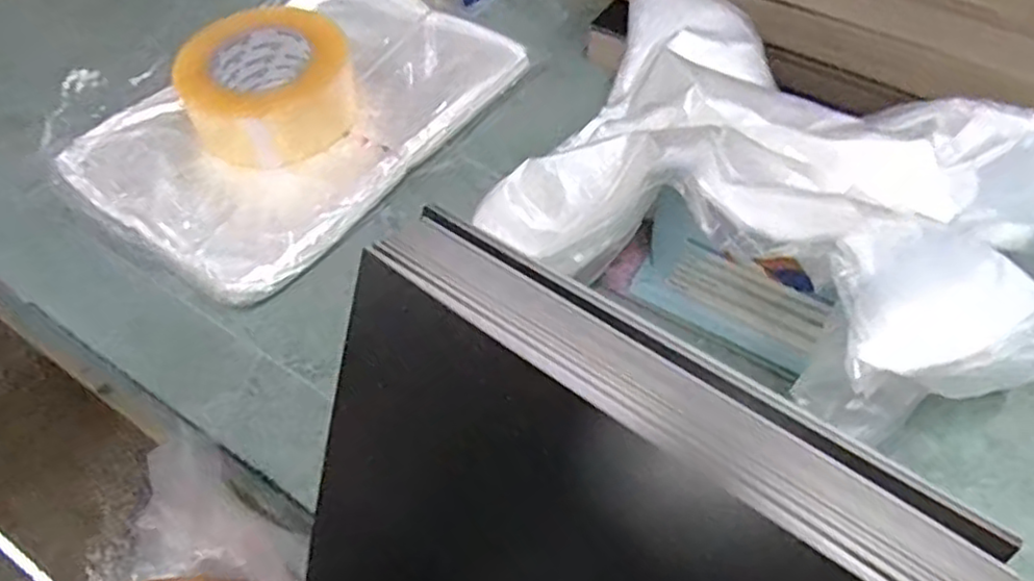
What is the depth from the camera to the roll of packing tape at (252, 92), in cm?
56.9
